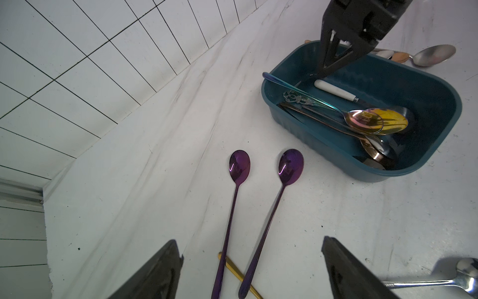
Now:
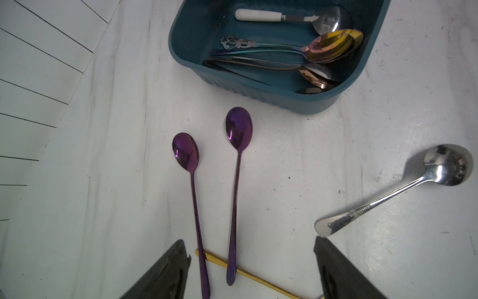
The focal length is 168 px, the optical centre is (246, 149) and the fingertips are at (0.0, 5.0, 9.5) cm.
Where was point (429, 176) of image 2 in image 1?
[459, 282]
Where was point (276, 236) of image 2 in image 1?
[295, 273]
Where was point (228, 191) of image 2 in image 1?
[264, 214]
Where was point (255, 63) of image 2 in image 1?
[321, 119]
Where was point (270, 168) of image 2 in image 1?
[307, 211]
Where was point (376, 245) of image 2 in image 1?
out of view
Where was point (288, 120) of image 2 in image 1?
[335, 177]
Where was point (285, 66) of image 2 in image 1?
[348, 131]
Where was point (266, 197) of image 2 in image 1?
[296, 234]
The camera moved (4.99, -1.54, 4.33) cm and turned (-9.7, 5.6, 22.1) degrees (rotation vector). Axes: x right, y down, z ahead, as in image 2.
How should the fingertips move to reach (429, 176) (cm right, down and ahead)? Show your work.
Match in image 1: (459, 282)
Lens distortion: small, but non-square pixels can throw off triangulation
Depth by eye: about 16.6 cm
Right of the camera: about 18.2 cm
Down from the camera: about 2.4 cm
From the fingertips = (right, down, depth) - fingertips = (18.2, 2.4, 16.6) - (0.0, 5.0, 9.5) = (18.2, -2.6, 7.1) cm
If I closed now, would that point be between the fingertips? no
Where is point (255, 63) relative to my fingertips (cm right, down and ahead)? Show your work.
Match in image 1: (321, 119)
Lens distortion: small
Corrected for the turn = (321, 119) rotated by (9.7, -5.6, -22.1) degrees = (284, 67)
Disparity in x = 284 - 255 = 29 px
Pixels from centre = 284 - 246 = 38 px
Depth = (focal length * move right - pixels from centre * move ahead) / disparity = (168 * 4.99 - 38 * 4.33) / 29 = (838.32 - 164.54) / 29 = 673.78 / 29 = 23.2 cm
Right of the camera: about 1.3 cm
Down from the camera: about -11.2 cm
From the fingertips = (right, down, depth) - fingertips = (1.3, -11.2, 23.2) - (0.0, 5.0, 9.5) = (1.3, -16.2, 13.7) cm
If I closed now, would that point be between the fingertips? no
